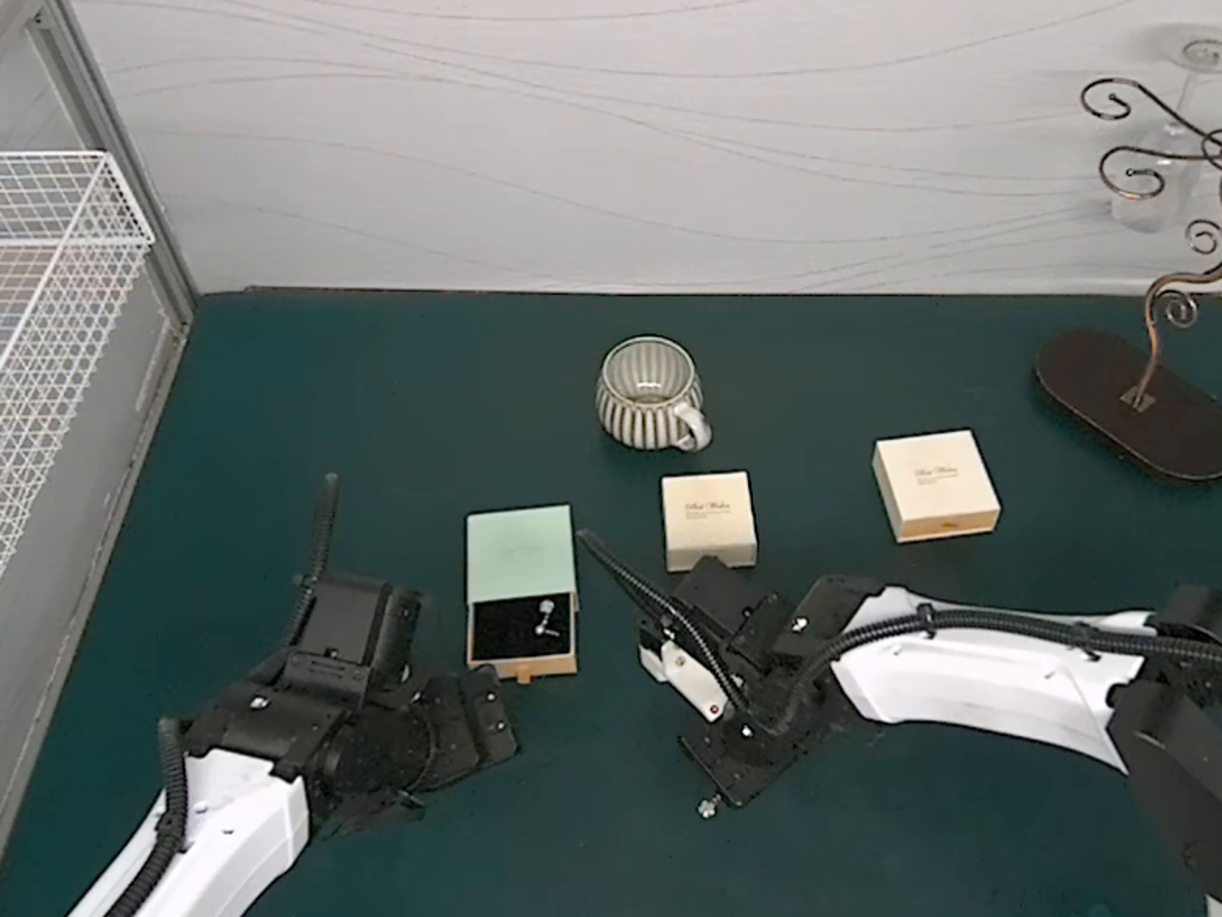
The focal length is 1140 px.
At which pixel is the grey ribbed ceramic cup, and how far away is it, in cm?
(641, 375), 105.8 cm
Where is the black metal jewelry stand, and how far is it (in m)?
(1108, 385), 1.136 m
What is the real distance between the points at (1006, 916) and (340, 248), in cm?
90.3
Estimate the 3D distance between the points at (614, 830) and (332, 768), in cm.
34.7
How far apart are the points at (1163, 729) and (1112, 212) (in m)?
0.717
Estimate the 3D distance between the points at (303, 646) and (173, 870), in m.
0.173
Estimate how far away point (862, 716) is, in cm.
66.1
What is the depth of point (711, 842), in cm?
87.2
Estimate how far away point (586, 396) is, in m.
1.098
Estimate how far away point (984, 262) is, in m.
1.201
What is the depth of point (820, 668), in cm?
64.2
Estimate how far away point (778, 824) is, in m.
0.881
